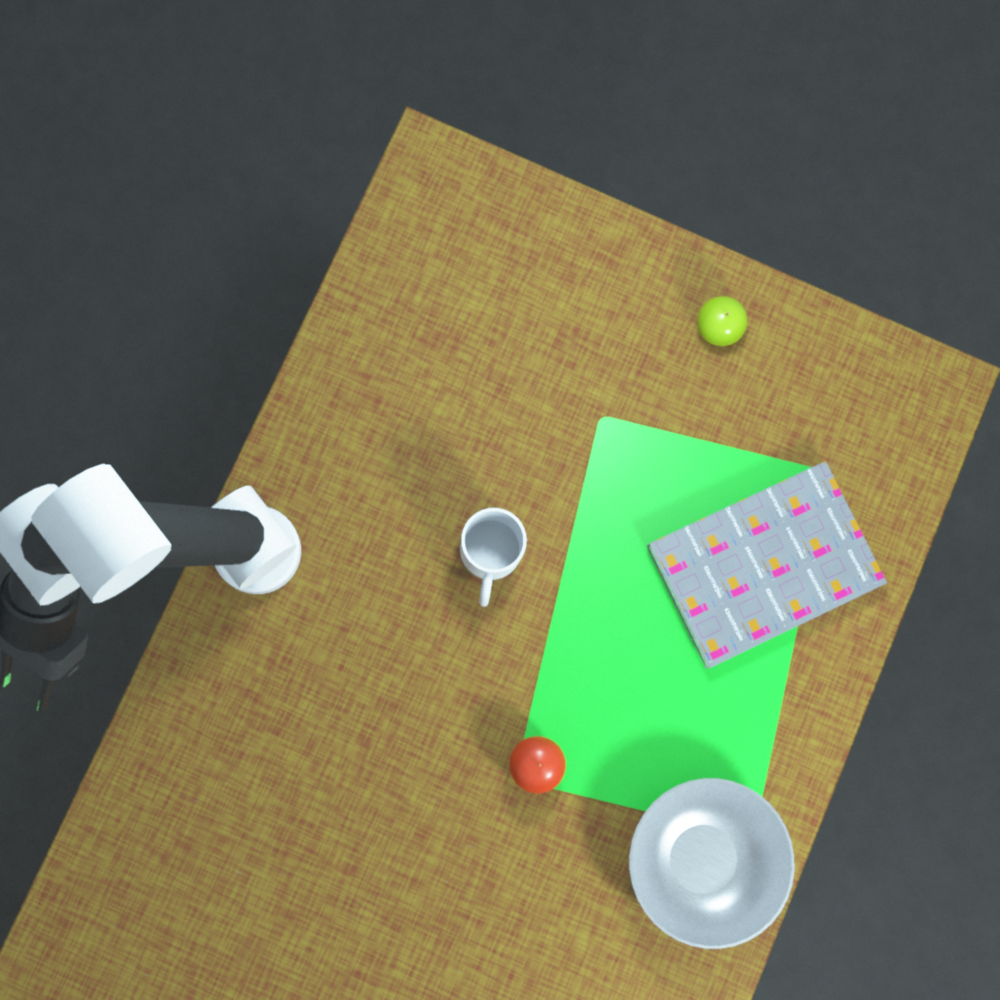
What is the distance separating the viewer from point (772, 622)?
1.81 meters

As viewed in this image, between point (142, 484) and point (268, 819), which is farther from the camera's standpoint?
point (142, 484)

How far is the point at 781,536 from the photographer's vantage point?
1.83m

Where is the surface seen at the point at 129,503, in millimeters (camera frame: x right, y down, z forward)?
(-301, 3, 1242)

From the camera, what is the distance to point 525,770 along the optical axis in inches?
68.60

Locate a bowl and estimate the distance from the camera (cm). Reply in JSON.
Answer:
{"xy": [711, 863], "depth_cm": 178.9}

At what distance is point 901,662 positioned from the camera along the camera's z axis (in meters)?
2.77

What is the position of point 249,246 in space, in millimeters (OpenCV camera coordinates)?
(-463, -468, 2826)

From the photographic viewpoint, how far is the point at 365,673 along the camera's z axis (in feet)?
5.93

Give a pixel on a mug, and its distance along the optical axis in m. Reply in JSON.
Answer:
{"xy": [492, 546], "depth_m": 1.835}

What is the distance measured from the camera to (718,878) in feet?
5.86

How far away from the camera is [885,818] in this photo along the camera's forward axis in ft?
8.94

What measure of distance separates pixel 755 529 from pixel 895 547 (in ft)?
0.59

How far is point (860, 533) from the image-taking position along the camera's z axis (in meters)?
1.84

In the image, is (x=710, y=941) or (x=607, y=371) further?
(x=607, y=371)

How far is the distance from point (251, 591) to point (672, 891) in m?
0.60

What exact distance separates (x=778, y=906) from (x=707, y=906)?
87 millimetres

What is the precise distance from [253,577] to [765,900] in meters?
0.69

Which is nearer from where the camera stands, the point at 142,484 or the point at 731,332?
the point at 731,332
